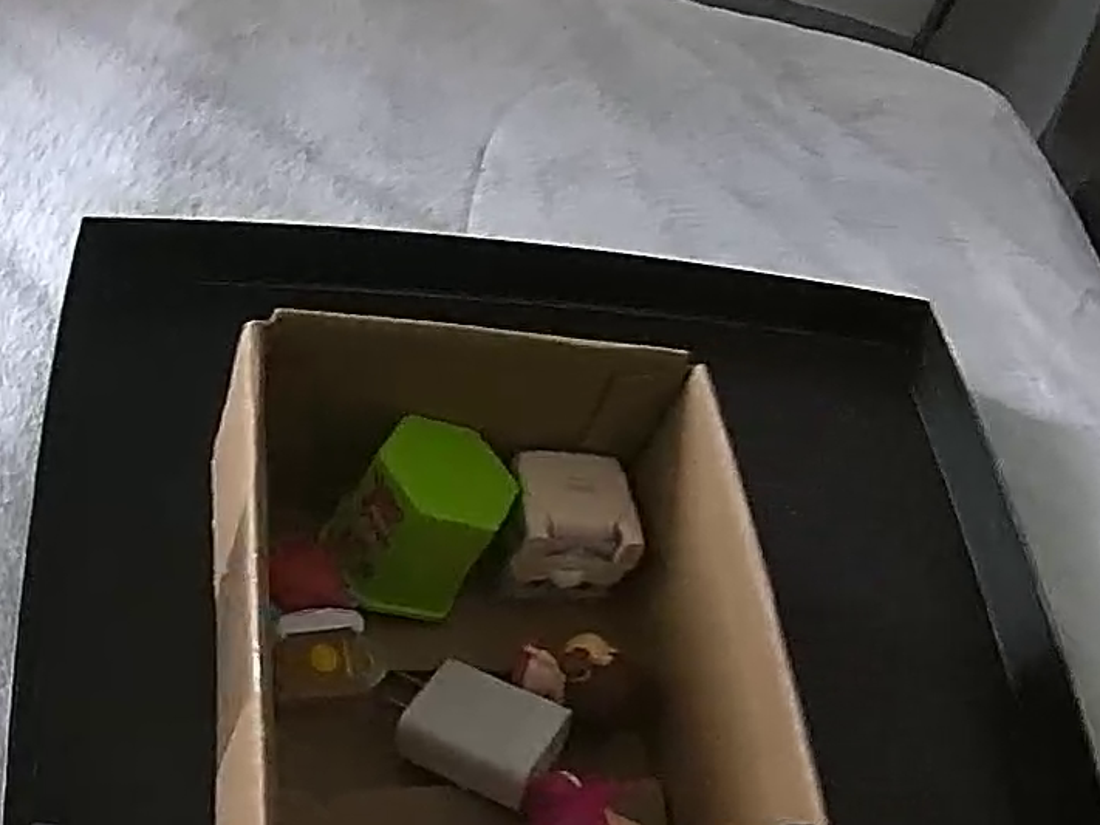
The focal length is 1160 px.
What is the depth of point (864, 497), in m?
0.505
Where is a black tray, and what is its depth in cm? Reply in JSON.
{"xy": [986, 616], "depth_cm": 48.2}
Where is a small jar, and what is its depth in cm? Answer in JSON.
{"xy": [324, 655], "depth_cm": 37.1}
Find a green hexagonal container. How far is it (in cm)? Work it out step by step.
Pixel: (429, 516)
Endpoints: (362, 606), (477, 433)
Span in pixels = sqrt((477 - 362)^2 + (606 - 433)^2) = 208 px
Actual span ≈ 7.1 cm
Distance = focal length * actual span / span in pixels = 1160 * 7.1 / 208 = 39.6 cm
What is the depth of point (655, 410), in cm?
40.4
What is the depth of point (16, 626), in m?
0.351
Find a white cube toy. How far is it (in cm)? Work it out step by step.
Pixel: (576, 523)
Endpoints: (573, 452), (573, 593)
Span in pixels = 593 - 452 = 141 px
Actual span ≈ 5.0 cm
Distance = focal length * actual span / span in pixels = 1160 * 5.0 / 141 = 41.1 cm
